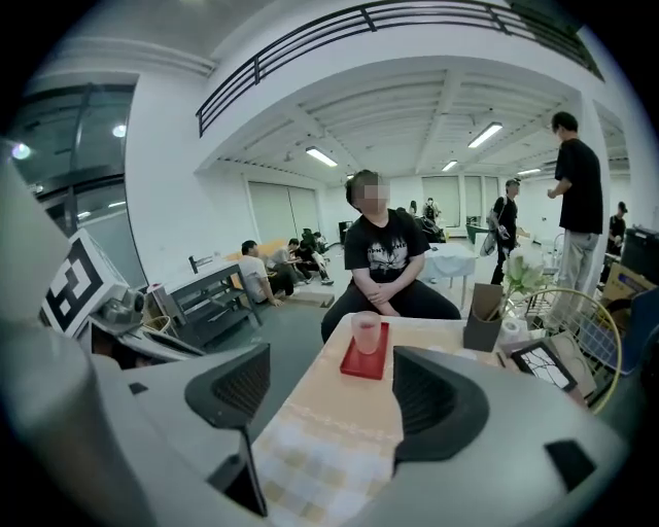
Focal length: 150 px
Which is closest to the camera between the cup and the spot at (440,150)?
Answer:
the cup
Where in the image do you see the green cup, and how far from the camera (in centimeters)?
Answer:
no green cup visible
